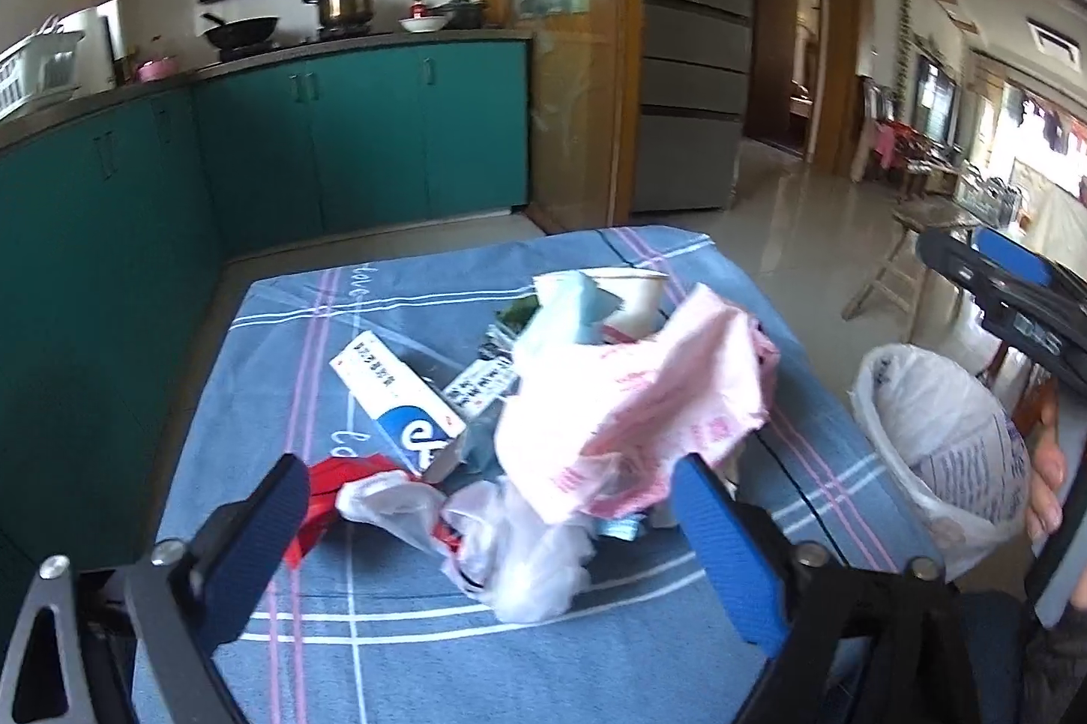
Since the large pink plastic wrapper near (592, 436) won't move, the blue-white toothpaste box near (414, 416) must go to the right in the image to meet it.
The depth of the blue-white toothpaste box near (414, 416) relative to the large pink plastic wrapper near (592, 436), from the camera's perspective: farther.
